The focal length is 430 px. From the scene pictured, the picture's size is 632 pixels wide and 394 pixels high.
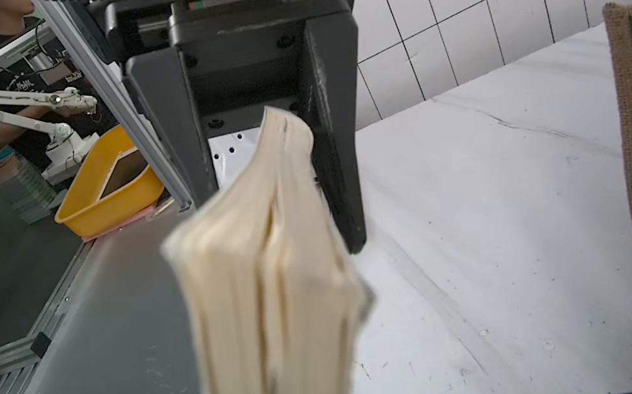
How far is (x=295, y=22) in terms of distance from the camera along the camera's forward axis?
156 millimetres

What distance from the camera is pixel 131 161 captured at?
1.034m

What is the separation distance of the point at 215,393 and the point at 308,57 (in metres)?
0.117

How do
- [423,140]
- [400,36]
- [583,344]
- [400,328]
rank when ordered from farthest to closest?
1. [400,36]
2. [423,140]
3. [400,328]
4. [583,344]

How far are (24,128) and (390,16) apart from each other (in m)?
1.368

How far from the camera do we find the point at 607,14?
0.233 m

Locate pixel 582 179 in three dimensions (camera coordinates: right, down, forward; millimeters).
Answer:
(277, -22, 484)

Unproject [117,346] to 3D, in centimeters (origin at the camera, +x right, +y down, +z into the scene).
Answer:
(-28.7, 19.5, 63.5)

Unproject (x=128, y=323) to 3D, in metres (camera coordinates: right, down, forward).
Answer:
(-0.285, 0.173, 0.662)

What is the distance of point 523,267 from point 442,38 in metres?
0.416

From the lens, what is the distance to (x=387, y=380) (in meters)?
0.423

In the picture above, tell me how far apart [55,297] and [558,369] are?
0.816 metres

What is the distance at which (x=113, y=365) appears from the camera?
61.0 centimetres

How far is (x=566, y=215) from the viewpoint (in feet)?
1.508

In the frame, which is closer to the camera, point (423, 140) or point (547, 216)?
point (547, 216)

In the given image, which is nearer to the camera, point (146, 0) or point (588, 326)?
point (146, 0)

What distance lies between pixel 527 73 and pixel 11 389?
2.964 ft

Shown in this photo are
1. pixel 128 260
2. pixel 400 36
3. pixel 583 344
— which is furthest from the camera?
pixel 128 260

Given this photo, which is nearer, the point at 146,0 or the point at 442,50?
the point at 146,0

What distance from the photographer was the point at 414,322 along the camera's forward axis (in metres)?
0.452

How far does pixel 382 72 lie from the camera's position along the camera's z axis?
2.461 ft

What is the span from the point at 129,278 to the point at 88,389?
183 millimetres

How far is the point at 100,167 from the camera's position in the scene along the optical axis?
1.039 meters
